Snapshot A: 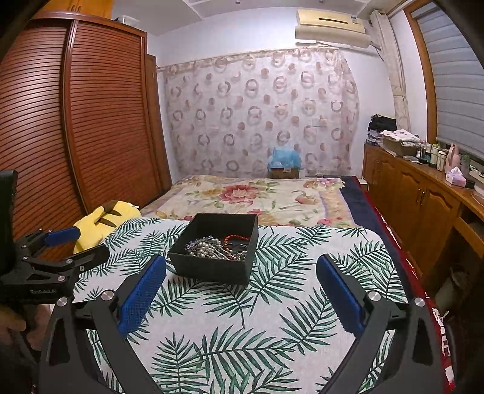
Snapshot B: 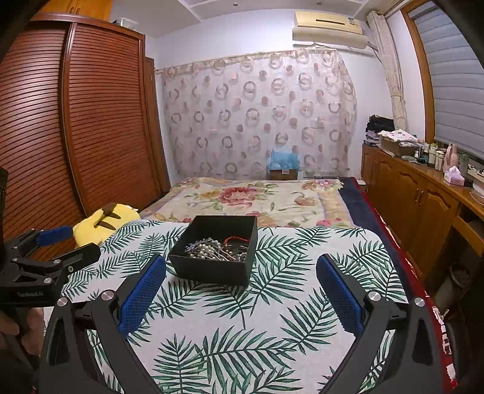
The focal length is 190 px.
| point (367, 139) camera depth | 1.686 m |
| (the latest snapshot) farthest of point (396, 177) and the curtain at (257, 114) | The curtain at (257, 114) |
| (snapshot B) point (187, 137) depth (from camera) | 2.171 m |
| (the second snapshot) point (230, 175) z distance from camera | 2.294 m |
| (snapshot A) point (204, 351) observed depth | 0.177 m |
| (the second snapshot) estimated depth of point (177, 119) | 2.083 m |
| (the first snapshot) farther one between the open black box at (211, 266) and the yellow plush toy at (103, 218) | The yellow plush toy |
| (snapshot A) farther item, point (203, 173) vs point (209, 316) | Point (203, 173) |
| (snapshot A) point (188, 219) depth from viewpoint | 1.030 m |
